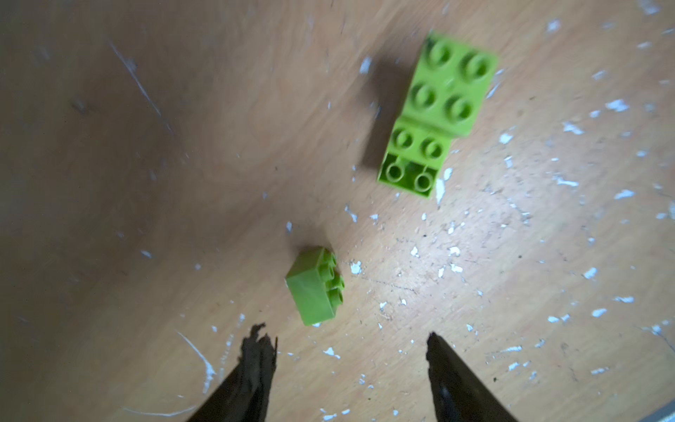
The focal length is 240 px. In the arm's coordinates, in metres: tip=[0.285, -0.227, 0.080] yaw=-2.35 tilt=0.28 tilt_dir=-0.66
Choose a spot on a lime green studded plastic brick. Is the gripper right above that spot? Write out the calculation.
Lime green studded plastic brick: at (315, 283)
Going straight down, the gripper lands at: (349, 271)
Offset right in the image ≈ -0.018 m
Offset up in the image ≈ 0.004 m
Image right, in the arm's axes = (cos(yaw), sin(yaw)) = (cos(-2.35), sin(-2.35)) = (-0.703, -0.711)
Image up, in the arm's axes = (-sin(yaw), cos(yaw)) = (0.711, -0.703)
Move = offset right · image right + offset up · image up = -0.018 · (-0.703, -0.711) + 0.004 · (0.711, -0.703) = (0.015, 0.010) m
Goal = tip + move = (0.285, -0.227) + (0.015, 0.010) = (0.300, -0.217) m
Distance to move = √(0.015² + 0.010²) = 0.018 m
Lined up (within 0.02 m)? 0.018 < 0.02, so yes
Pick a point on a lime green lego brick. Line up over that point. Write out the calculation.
Lime green lego brick: at (455, 69)
Going straight down, the gripper lands at: (349, 271)
Offset right in the image ≈ 0.047 m
Offset up in the image ≈ 0.106 m
Image right, in the arm's axes = (cos(yaw), sin(yaw)) = (cos(-2.35), sin(-2.35)) = (-0.703, -0.711)
Image up, in the arm's axes = (-sin(yaw), cos(yaw)) = (0.711, -0.703)
Move = offset right · image right + offset up · image up = 0.047 · (-0.703, -0.711) + 0.106 · (0.711, -0.703) = (0.042, -0.108) m
Goal = tip + move = (0.285, -0.227) + (0.042, -0.108) = (0.327, -0.335) m
Distance to move = √(0.042² + (-0.108)²) = 0.116 m
Already lined up (within 0.02 m)? 0.116 ≥ 0.02, so no
